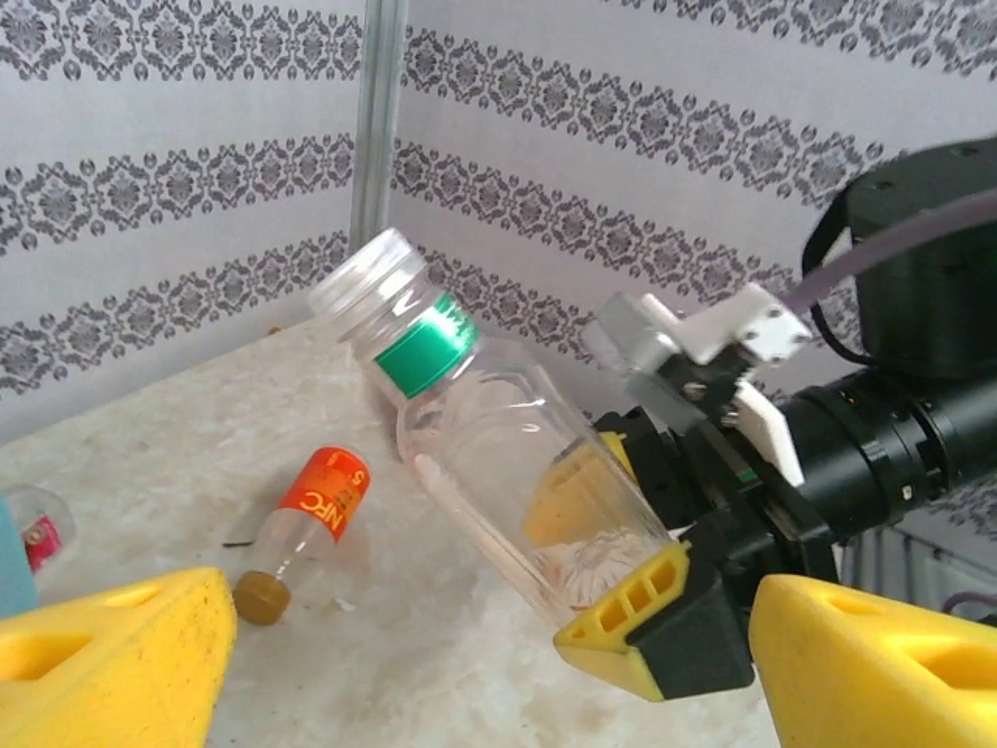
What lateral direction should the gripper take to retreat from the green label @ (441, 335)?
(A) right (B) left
A
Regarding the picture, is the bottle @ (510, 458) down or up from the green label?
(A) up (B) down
B
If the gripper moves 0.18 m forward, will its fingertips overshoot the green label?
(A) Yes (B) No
A
